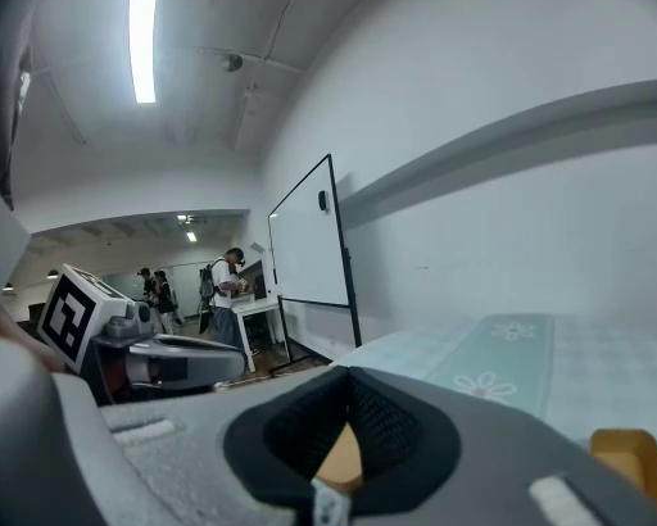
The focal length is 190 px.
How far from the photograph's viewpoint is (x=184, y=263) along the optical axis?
4.49m

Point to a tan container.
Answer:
(339, 457)

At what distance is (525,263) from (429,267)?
461mm

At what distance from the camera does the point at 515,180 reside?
547mm

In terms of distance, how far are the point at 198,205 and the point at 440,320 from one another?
312.0cm

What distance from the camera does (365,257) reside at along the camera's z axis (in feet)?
4.42

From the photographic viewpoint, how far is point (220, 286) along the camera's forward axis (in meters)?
2.23

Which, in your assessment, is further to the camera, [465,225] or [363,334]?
[363,334]

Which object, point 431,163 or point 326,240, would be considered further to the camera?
point 326,240

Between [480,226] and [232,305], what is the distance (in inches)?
107.38

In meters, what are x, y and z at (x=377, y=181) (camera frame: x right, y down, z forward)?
(0.265, -0.452, 1.007)

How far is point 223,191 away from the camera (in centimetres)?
269.0

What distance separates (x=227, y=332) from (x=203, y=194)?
1962mm

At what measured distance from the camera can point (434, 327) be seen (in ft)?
2.34

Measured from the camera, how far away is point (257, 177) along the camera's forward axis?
2.97 metres

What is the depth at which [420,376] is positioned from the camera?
1.378ft

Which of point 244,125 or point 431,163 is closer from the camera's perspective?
point 431,163

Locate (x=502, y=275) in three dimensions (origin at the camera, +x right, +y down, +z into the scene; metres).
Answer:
(0.727, 0.045, 0.633)
